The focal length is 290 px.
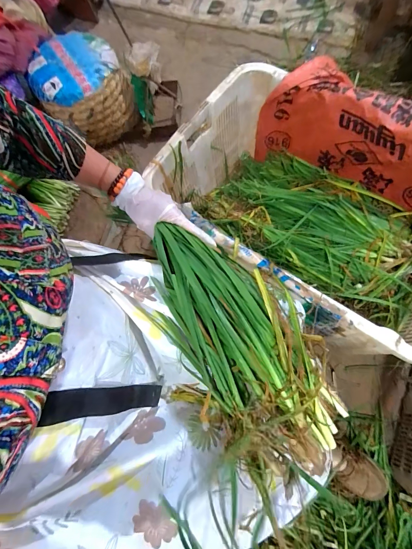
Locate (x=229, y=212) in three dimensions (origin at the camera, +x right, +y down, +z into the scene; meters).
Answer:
(0.068, -0.179, 0.839)

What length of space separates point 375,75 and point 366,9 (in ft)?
1.436

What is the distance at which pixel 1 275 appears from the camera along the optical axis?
0.657 ft

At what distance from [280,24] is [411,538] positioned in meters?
1.932

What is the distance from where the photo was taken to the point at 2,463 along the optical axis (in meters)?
0.200

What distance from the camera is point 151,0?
147.7cm

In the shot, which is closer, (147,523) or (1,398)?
(1,398)

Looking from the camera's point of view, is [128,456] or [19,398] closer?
[19,398]

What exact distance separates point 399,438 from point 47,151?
0.957 metres

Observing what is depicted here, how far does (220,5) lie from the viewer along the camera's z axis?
1493 millimetres

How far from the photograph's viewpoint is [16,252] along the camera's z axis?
0.207 metres

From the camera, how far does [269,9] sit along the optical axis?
4.787 ft

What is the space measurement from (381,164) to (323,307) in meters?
0.478

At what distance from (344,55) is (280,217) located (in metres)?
1.016

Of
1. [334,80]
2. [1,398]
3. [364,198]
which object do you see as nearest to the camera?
[1,398]

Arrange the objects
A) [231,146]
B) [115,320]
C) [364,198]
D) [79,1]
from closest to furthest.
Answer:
[115,320]
[364,198]
[231,146]
[79,1]

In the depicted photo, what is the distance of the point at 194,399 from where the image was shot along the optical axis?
47.5cm

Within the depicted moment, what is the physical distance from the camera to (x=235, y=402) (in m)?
0.344

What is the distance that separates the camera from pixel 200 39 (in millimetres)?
1394

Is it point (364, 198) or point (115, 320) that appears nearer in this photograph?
point (115, 320)

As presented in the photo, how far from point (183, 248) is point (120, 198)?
12.6 cm

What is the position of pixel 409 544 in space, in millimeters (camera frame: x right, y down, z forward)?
(436, 580, 624)

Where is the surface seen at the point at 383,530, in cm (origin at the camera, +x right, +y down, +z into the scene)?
(39.7, 57.1, 65.1)
